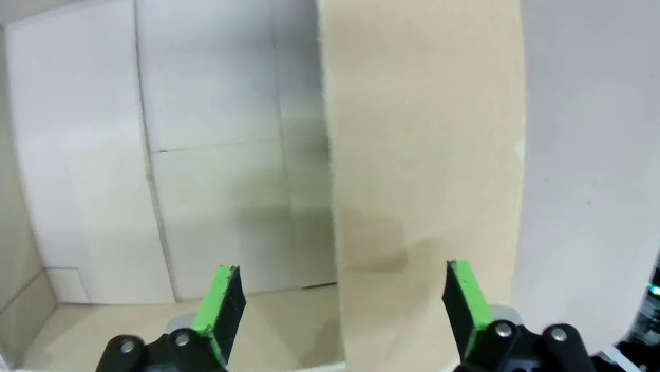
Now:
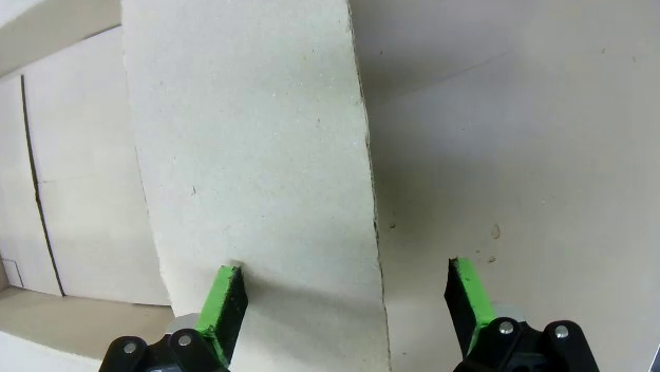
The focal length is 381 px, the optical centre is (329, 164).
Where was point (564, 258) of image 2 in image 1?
[625, 199]
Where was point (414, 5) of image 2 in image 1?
[575, 19]
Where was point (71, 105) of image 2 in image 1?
[238, 47]
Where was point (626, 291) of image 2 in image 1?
[648, 223]
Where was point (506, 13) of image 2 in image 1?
[615, 35]
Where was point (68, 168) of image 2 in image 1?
[222, 131]
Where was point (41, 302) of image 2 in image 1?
[151, 318]
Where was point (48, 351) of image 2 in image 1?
out of view
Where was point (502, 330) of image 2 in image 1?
on the gripper
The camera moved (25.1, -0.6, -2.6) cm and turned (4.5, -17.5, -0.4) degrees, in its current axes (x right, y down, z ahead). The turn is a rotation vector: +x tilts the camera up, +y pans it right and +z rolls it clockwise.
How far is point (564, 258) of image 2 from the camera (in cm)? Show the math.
Same point in image 1: (625, 199)
Lens distortion: too large to triangulate
Estimated depth ≈ 25.1 cm
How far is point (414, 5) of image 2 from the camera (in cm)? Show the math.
Same point in image 1: (575, 19)
Lens distortion: too large to triangulate
Estimated depth ≈ 24.0 cm
